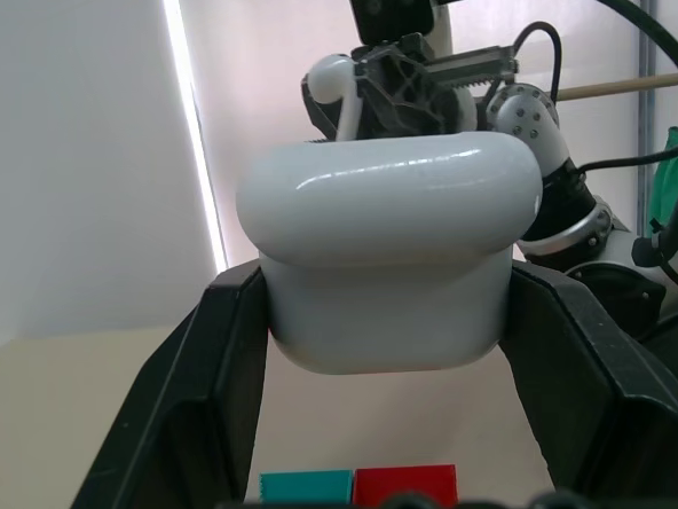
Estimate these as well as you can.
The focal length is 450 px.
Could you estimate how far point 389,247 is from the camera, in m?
I'd say 0.076 m.

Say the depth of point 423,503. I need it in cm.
Estimated at 5.0 cm.

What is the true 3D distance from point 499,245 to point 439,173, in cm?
Estimated: 1.7 cm.

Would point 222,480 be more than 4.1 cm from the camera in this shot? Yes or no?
Yes.

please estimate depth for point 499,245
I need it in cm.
Maybe 7.8 cm.

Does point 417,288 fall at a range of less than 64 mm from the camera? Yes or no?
No.

